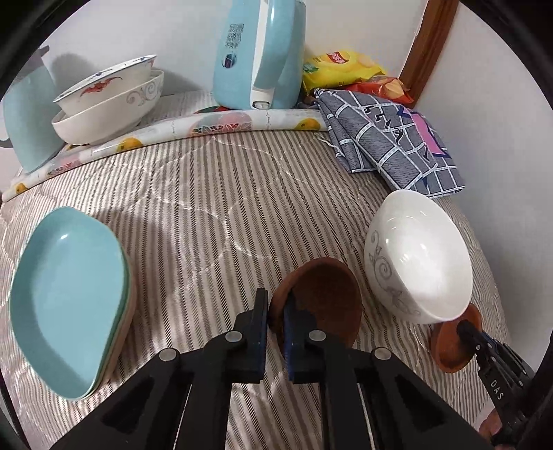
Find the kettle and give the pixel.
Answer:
[259,55]

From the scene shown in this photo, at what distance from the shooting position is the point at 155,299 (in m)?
0.144

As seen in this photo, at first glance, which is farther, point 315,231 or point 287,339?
point 315,231

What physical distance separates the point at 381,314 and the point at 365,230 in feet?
0.298

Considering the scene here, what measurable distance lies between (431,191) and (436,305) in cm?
21.8

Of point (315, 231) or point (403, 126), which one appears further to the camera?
point (403, 126)

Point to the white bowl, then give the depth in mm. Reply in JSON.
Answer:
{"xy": [420, 256], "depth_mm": 181}

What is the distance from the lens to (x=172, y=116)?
26.6cm

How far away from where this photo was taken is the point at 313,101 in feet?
0.976

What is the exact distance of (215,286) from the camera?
15.9 cm

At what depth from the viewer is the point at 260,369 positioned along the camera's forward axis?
63mm

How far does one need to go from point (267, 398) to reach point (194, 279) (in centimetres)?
10.8

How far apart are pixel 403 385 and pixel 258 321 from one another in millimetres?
63

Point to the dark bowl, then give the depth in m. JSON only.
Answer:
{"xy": [325, 298], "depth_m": 0.131}

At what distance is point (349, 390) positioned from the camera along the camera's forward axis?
0.047 metres

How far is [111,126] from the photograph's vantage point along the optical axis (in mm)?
185

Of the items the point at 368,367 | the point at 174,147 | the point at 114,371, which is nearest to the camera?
the point at 368,367

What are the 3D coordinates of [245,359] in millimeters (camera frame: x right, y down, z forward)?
(-10, 42, 67)

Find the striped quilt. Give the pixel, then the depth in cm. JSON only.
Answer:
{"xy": [207, 194], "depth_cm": 20.1}

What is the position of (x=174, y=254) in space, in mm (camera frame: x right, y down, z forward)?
(-83, 12, 166)

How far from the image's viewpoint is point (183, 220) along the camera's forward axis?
0.182 meters
